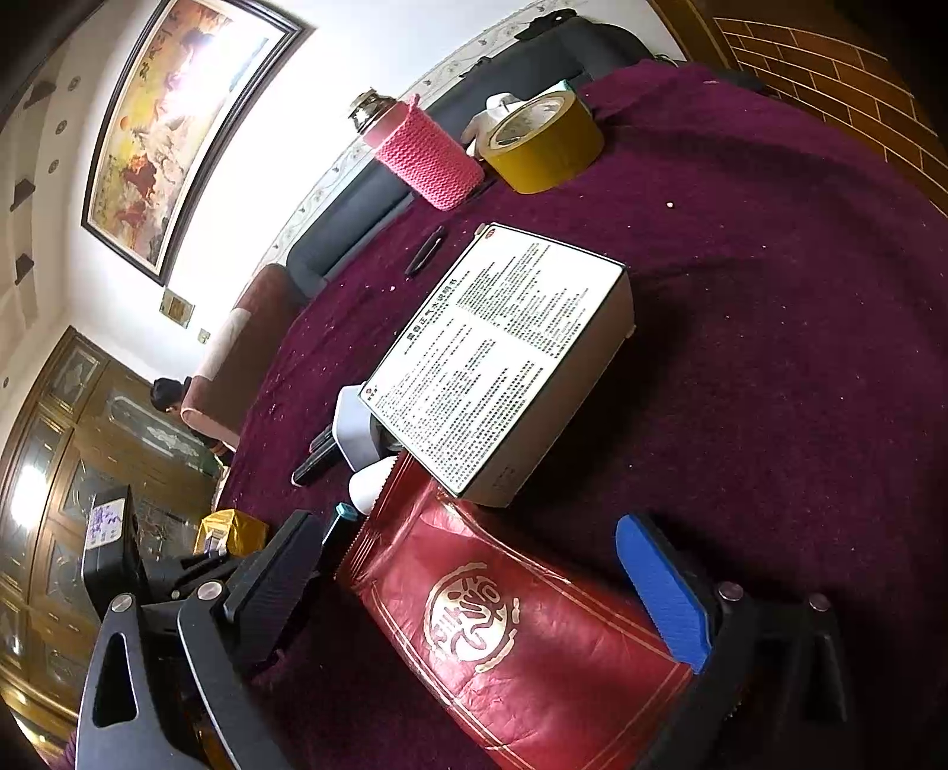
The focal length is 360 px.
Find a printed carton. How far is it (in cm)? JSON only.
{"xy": [504, 361], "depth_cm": 12.7}
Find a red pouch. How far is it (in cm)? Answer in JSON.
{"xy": [522, 646], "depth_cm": 9.5}
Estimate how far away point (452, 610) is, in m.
0.11
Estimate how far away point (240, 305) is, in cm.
152.3
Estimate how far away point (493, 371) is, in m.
0.13
